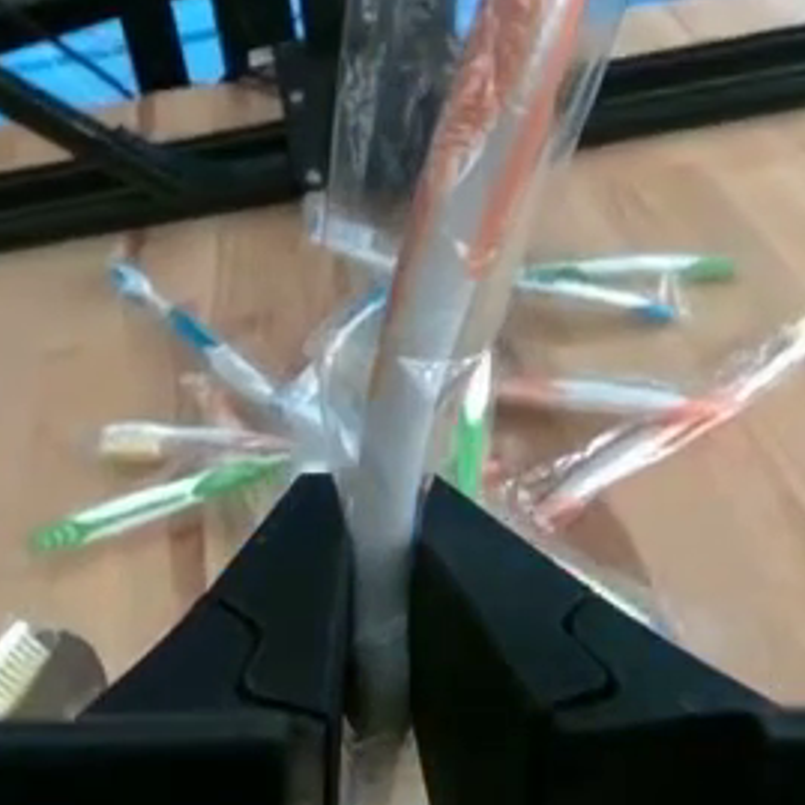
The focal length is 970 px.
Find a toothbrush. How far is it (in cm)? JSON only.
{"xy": [142, 507], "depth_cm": 42.9}
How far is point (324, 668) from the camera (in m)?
0.06
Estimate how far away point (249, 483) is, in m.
0.43
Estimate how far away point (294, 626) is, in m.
0.07
